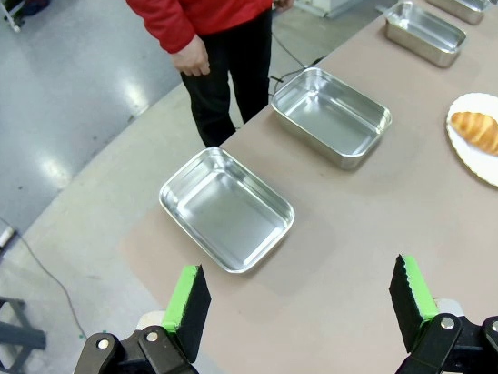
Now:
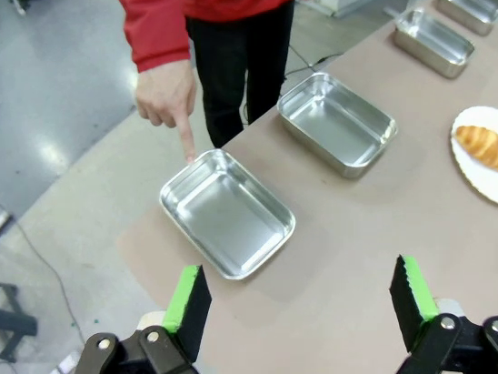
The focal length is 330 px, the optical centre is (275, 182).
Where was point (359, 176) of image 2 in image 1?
[356, 166]
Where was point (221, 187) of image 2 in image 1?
[220, 185]
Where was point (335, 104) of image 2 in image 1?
[329, 98]
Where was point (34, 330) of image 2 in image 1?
[42, 344]
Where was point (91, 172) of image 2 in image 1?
[92, 184]
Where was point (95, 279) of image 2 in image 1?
[101, 290]
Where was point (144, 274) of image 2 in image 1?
[147, 275]
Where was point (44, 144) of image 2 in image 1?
[44, 159]
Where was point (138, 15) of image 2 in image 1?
moved
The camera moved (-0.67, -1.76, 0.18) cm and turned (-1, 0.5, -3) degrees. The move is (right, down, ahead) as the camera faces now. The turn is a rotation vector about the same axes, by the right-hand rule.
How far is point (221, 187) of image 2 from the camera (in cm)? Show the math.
In image 1: (220, 185)
Lens distortion: small
Without the rotation = (220, 185) rotated by (1, -0.5, 3) degrees = (217, 176)
Disparity in y = 176 - 187 = -11 px
Pixels from centre = 176 - 182 = -6 px
Depth = (focal length * move down - pixels from centre * move ahead) / disparity = (330 * (-1.76) - (-6) * 0.18) / (-11) = (-580.8 - (-1.08)) / (-11) = -579.72 / (-11) = 52.7 cm
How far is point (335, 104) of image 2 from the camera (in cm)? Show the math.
In image 1: (329, 98)
Lens distortion: small
Without the rotation = (329, 98) rotated by (1, -0.5, 3) degrees = (331, 95)
Disparity in y = 95 - 104 = -9 px, too small to triangulate
Estimated depth ≈ 59.5 cm
